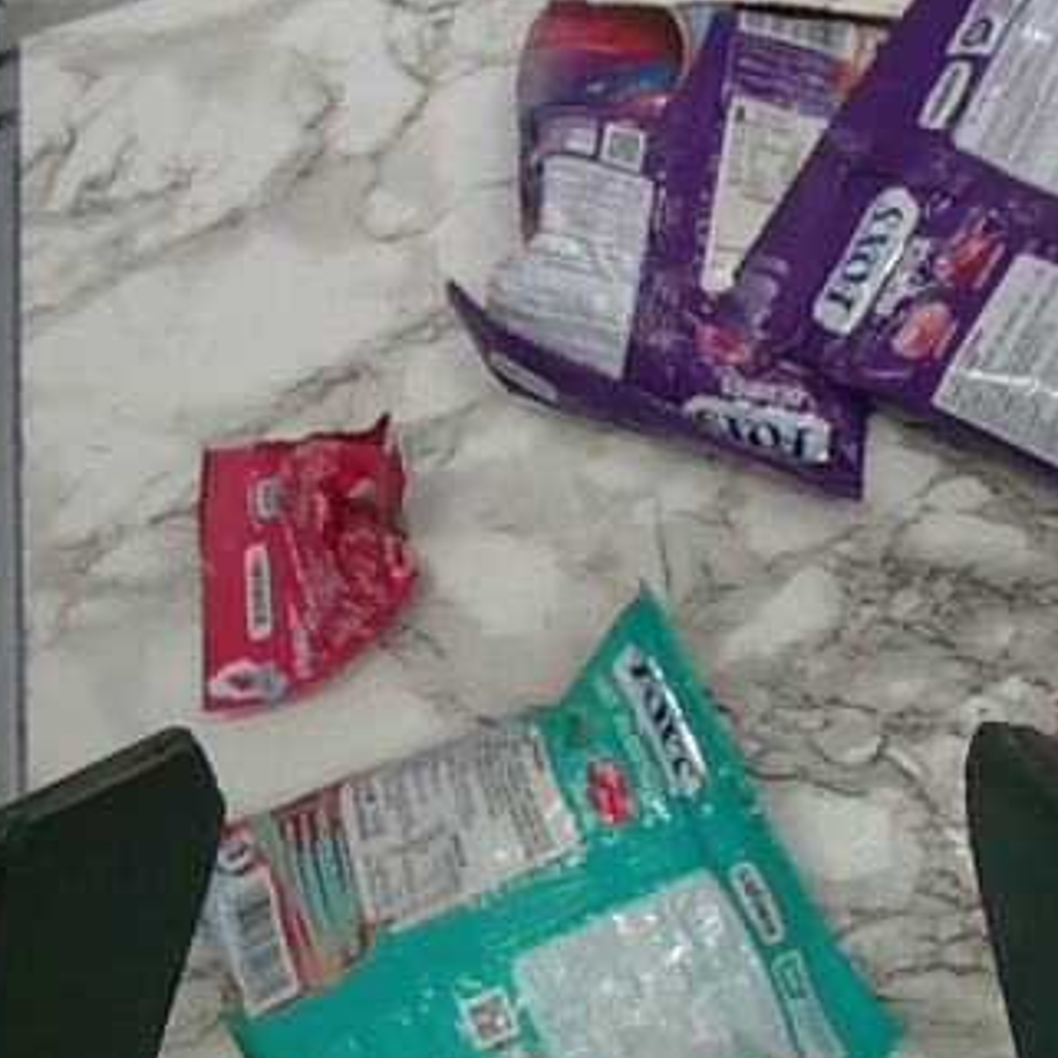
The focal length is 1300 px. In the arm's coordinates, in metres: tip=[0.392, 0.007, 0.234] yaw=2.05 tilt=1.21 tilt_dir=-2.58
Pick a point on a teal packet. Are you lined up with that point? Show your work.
Teal packet: at (525, 947)
Going straight down, the gripper lands at: (775, 904)
Offset right in the image ≈ -0.061 m
Offset up in the image ≈ -0.010 m
Image right, in the arm's axes = (cos(yaw), sin(yaw)) = (cos(2.05), sin(2.05)) = (-0.461, 0.887)
Image up, in the arm's axes = (-sin(yaw), cos(yaw)) = (-0.887, -0.461)
Move = offset right * image right + offset up * image up = -0.061 * (-0.461, 0.887) + (-0.010) * (-0.887, -0.461) = (0.037, -0.049) m
Goal = tip + move = (0.392, 0.007) + (0.037, -0.049) = (0.429, -0.042) m
Length of the move = sqrt(0.037^2 + (-0.049)^2) = 0.061 m
Lined up (within 0.02 m)? 0.061 >= 0.02, so no
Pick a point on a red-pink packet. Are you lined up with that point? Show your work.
Red-pink packet: at (304, 561)
Going straight down, the gripper lands at: (775, 904)
Offset right in the image ≈ -0.137 m
Offset up in the image ≈ 0.103 m
Image right, in the arm's axes = (cos(yaw), sin(yaw)) = (cos(2.05), sin(2.05)) = (-0.461, 0.887)
Image up, in the arm's axes = (-sin(yaw), cos(yaw)) = (-0.887, -0.461)
Move = offset right * image right + offset up * image up = -0.137 * (-0.461, 0.887) + 0.103 * (-0.887, -0.461) = (-0.028, -0.169) m
Goal = tip + move = (0.392, 0.007) + (-0.028, -0.169) = (0.364, -0.162) m
Length of the move = sqrt((-0.028)^2 + (-0.169)^2) = 0.171 m
Lined up (within 0.02 m)? 0.171 >= 0.02, so no
